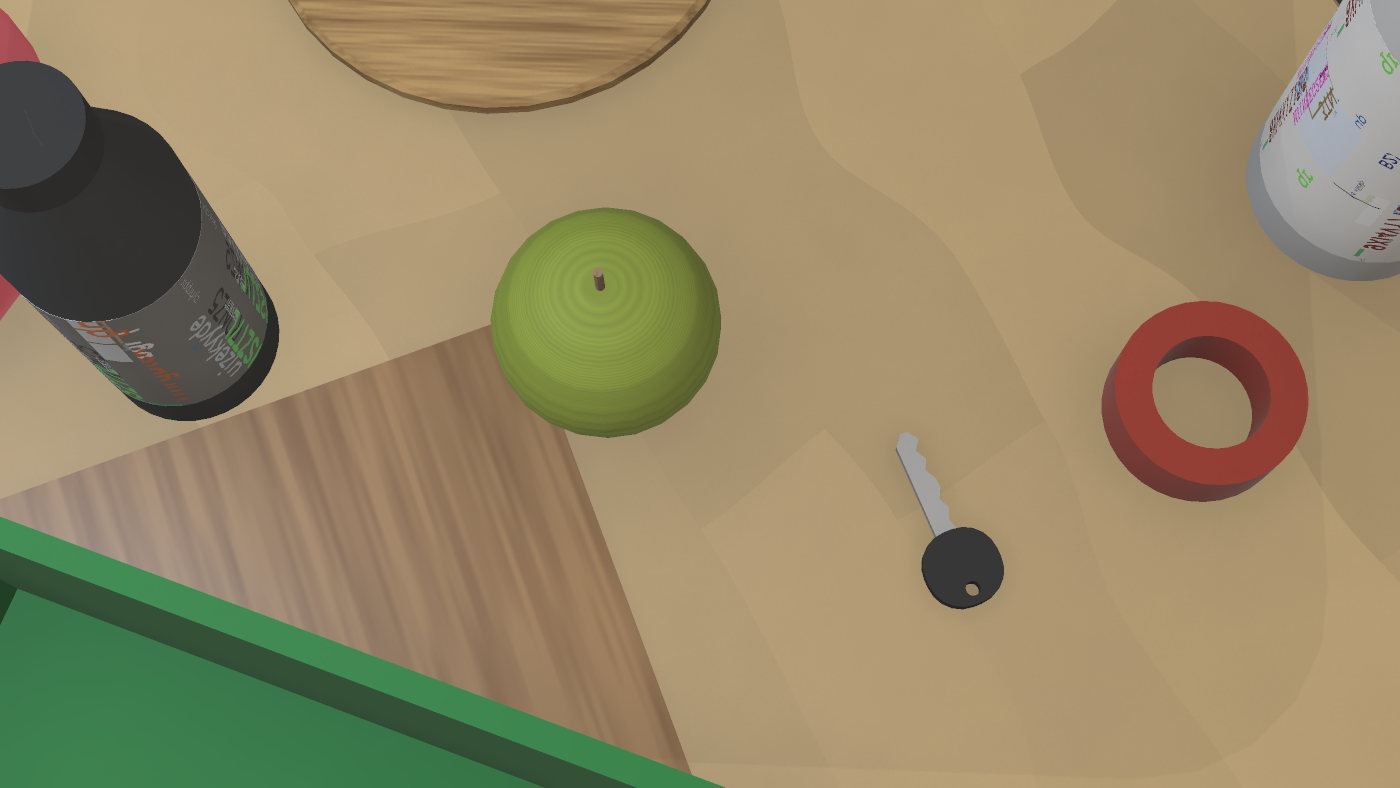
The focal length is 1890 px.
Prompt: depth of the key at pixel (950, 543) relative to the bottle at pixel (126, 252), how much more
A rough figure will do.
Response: about 8 cm

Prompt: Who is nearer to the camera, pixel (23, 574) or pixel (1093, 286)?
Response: pixel (23, 574)

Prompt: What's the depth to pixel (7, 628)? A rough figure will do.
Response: about 51 cm

